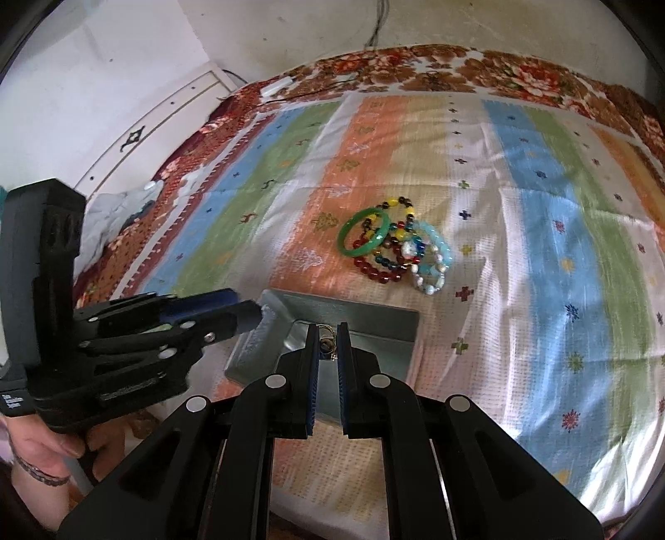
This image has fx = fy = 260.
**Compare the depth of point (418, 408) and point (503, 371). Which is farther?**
point (503, 371)

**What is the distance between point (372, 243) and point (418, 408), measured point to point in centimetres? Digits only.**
22.8

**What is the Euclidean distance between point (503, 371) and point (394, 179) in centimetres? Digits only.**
30.0

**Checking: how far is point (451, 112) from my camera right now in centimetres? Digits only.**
44.2

